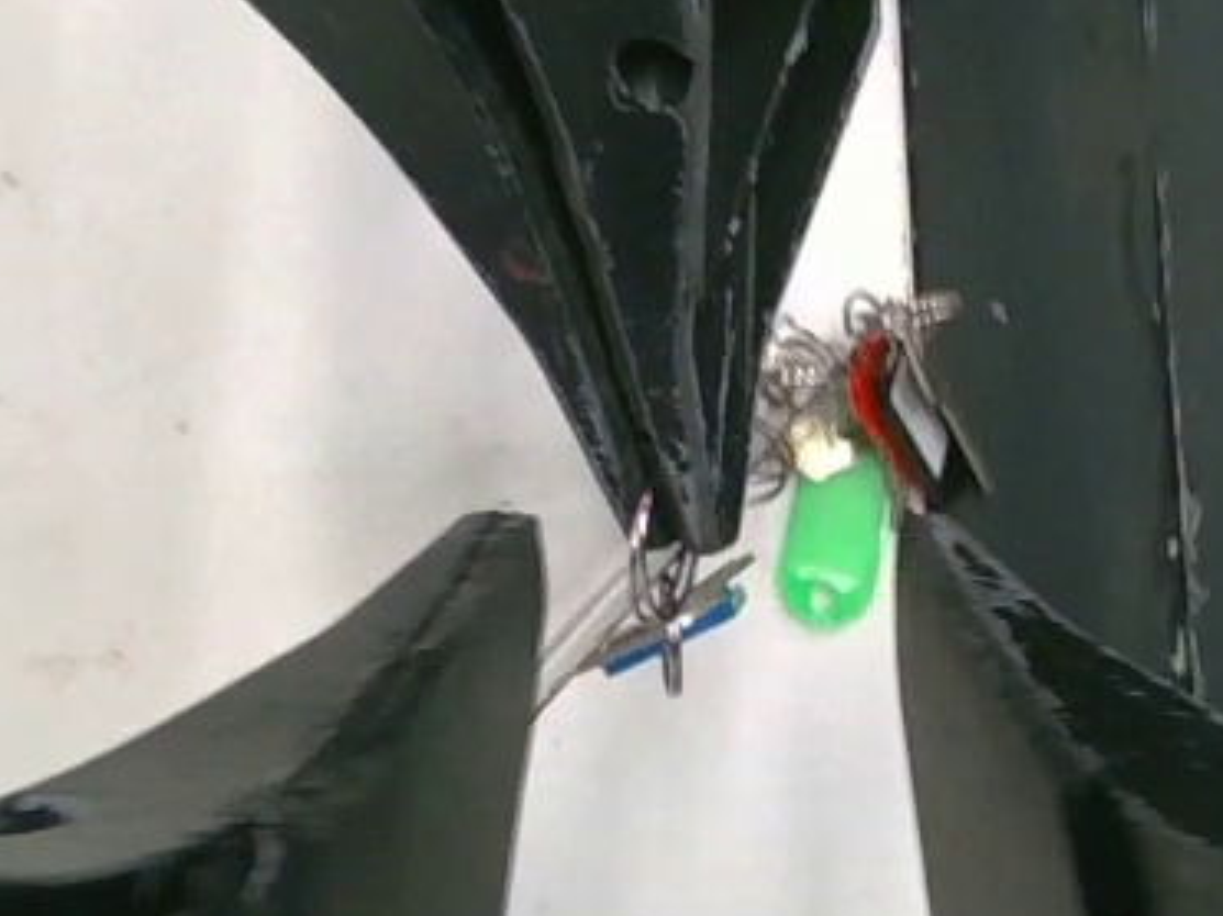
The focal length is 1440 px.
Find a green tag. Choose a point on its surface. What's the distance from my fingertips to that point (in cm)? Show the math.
Where the fingertips would meet: pixel (714, 548), depth: about 14.9 cm
Green tag: pixel (838, 518), depth: about 33.4 cm
Forward = object depth - fingertip depth = 33.4 - 14.9 = 18.5 cm
Right of the fingertips: about 2.7 cm
Down from the fingertips: about 1.6 cm
Distance = sqrt(forward^2 + right^2 + down^2) = sqrt(18.5^2 + 2.7^2 + 1.6^2) = 18.8 cm
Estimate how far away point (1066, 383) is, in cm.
34.4
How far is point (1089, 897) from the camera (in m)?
0.071
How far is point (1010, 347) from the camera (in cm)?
34.4
